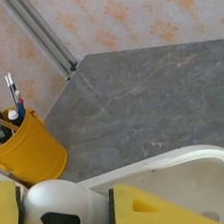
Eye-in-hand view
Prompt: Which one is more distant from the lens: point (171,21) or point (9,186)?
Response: Point (171,21).

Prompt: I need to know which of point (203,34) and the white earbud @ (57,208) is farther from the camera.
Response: Point (203,34).

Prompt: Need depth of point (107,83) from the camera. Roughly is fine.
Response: 77 cm.

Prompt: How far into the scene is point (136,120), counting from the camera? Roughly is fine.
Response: 66 cm.

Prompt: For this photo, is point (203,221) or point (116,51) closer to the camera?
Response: Point (203,221).

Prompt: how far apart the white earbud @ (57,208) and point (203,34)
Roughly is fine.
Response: 65 cm.

